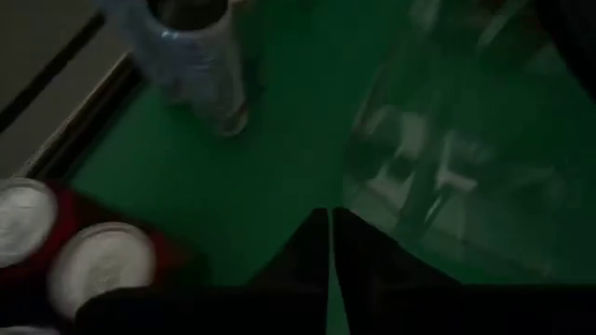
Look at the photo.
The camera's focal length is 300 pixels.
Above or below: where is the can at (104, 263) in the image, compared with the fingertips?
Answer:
The can at (104, 263) appears below the fingertips in the image.
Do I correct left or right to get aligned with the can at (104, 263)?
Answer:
I'm going with left.
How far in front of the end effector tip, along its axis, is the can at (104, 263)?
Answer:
The can at (104, 263) is 1.9 in ahead.
